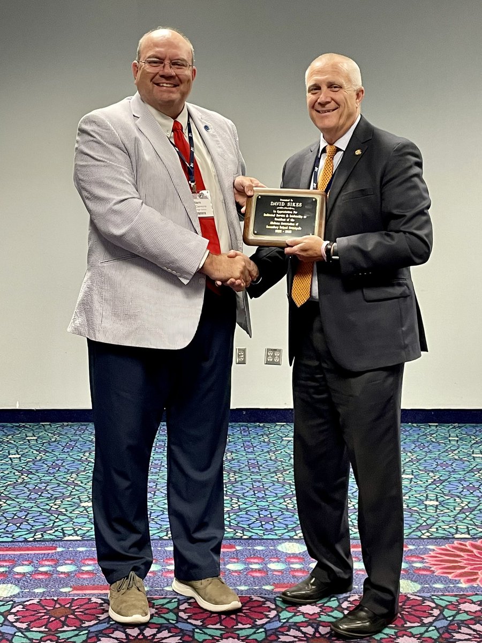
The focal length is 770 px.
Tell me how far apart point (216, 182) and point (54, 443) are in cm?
276

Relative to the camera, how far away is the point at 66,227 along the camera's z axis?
5320 mm

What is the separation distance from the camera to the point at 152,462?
176 inches

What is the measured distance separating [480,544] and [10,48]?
14.0 ft

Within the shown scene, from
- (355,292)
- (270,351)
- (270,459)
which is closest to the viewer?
(355,292)

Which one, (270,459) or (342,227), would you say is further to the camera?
(270,459)

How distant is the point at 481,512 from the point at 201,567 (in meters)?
1.60

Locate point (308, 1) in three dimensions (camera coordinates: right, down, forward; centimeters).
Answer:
(46, -218, 522)

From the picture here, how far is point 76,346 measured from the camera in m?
5.38

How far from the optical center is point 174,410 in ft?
8.83

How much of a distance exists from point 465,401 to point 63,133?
11.1ft

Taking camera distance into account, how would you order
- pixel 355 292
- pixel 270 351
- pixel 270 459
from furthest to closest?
pixel 270 351 > pixel 270 459 > pixel 355 292

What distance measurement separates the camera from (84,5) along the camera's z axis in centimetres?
516

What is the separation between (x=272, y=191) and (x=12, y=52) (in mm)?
3406

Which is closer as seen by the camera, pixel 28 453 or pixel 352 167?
pixel 352 167

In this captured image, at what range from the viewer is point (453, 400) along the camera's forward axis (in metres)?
5.48

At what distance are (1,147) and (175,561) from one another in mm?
3549

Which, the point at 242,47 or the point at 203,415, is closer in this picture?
the point at 203,415

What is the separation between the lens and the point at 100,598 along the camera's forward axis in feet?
8.66

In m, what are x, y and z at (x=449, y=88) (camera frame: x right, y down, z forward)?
(1.44, -1.61, 5.29)

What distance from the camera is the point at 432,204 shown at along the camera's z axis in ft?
17.5

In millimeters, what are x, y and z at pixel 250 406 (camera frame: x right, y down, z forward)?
(67, 608, 5484)

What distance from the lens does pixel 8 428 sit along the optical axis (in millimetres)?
5230
